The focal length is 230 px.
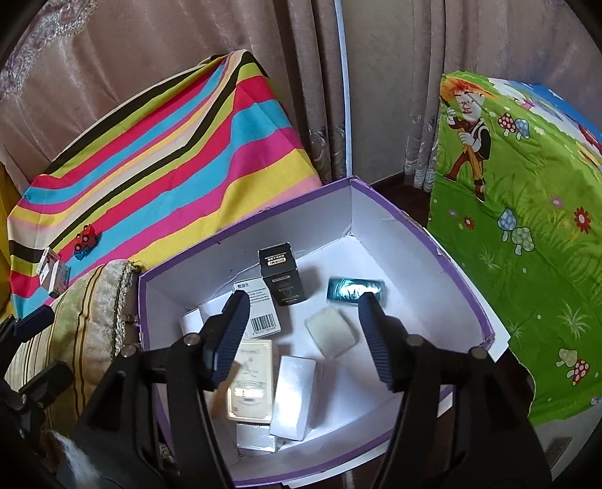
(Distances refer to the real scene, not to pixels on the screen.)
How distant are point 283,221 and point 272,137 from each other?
4.67 inches

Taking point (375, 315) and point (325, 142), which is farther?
point (325, 142)

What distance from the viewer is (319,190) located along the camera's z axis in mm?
262

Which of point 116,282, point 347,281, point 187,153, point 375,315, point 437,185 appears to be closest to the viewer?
point 375,315

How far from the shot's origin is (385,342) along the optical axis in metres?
0.075

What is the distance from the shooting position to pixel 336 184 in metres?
0.264

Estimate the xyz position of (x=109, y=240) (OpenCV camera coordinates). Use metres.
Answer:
(-0.324, 0.009, 0.284)

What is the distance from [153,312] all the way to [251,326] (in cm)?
12.0

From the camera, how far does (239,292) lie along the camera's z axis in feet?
0.372

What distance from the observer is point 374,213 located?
0.265 meters

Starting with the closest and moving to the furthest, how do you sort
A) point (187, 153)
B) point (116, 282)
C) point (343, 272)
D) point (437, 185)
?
point (116, 282) → point (343, 272) → point (187, 153) → point (437, 185)

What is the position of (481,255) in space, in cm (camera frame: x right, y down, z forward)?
(39.0, 4.6, 39.9)

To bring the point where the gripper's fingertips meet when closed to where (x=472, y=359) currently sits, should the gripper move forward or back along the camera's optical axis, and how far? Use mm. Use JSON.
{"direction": "back", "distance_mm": 71}

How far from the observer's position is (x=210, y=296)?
12.01 inches

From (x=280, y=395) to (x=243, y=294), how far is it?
5.31 inches

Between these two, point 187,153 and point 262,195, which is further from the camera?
point 187,153

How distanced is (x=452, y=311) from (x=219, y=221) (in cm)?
26.9

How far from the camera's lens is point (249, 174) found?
27.0cm

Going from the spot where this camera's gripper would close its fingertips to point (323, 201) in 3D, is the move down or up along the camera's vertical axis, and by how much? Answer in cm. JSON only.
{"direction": "up", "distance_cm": 7.6}

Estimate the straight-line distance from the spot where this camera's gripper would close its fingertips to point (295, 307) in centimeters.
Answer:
17.6

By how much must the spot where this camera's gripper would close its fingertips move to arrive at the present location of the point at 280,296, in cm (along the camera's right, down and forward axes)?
(-3.0, 3.7, 14.0)

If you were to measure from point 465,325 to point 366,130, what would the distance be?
743mm

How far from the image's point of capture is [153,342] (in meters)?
0.188

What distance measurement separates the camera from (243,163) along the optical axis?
0.270 m

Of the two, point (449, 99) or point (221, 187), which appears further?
point (449, 99)

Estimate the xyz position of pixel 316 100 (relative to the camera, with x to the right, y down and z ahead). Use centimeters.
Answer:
(3.5, -37.5, 57.3)

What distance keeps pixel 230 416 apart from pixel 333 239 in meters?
0.273
